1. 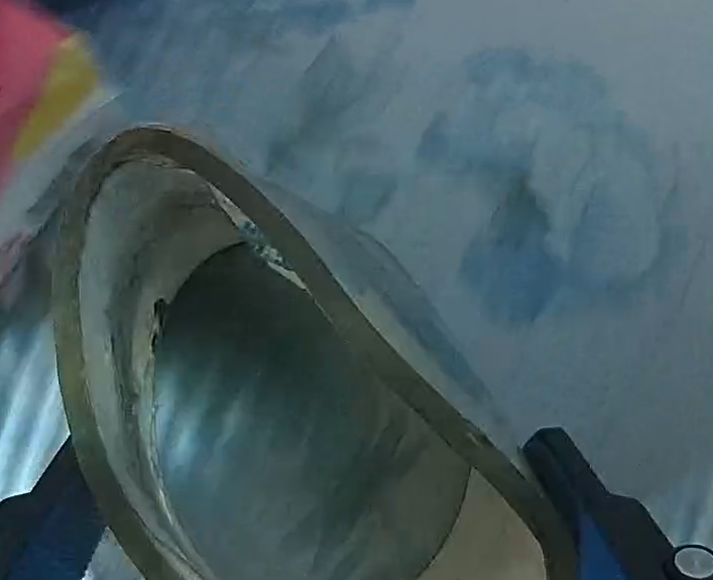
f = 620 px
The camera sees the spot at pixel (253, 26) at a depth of fifteen centimetres.
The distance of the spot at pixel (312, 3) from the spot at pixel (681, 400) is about fourteen centimetres.
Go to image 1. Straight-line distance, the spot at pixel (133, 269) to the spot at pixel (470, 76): nine centimetres.
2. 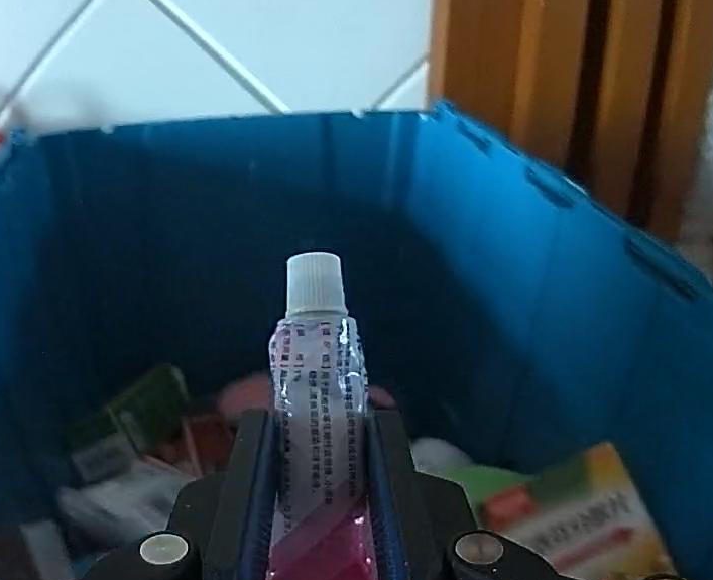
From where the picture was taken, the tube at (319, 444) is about eleven centimetres away.
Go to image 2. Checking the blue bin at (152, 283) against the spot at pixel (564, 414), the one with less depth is the spot at pixel (564, 414).
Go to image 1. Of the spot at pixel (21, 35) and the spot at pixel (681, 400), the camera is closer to the spot at pixel (21, 35).
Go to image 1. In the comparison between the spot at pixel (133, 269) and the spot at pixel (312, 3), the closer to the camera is the spot at pixel (133, 269).
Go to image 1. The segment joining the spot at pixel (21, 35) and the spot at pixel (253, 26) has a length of six centimetres.
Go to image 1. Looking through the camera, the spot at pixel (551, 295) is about thirteen centimetres away.
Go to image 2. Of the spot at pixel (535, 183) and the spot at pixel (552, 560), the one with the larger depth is the spot at pixel (535, 183).
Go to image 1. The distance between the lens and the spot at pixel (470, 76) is fifteen centimetres.
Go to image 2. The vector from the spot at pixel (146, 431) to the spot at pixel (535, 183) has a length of thirty-four centimetres.
